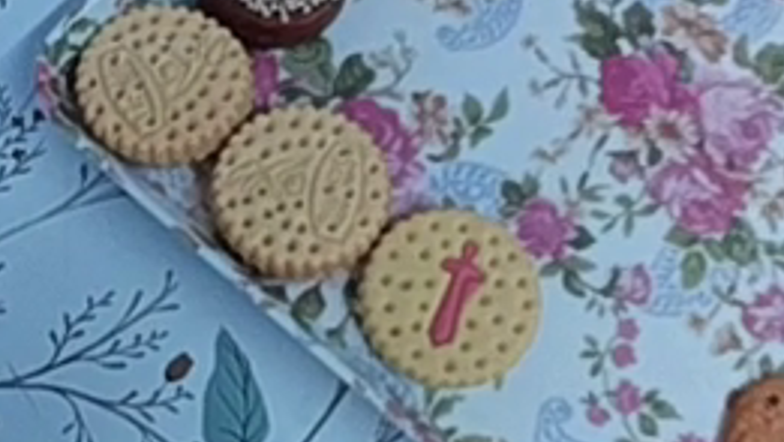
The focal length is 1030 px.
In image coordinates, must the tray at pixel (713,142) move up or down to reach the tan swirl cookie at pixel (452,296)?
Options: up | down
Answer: down
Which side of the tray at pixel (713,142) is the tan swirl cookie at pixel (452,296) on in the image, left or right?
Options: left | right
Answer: left
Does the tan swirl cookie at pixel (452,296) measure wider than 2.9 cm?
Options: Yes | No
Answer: Yes
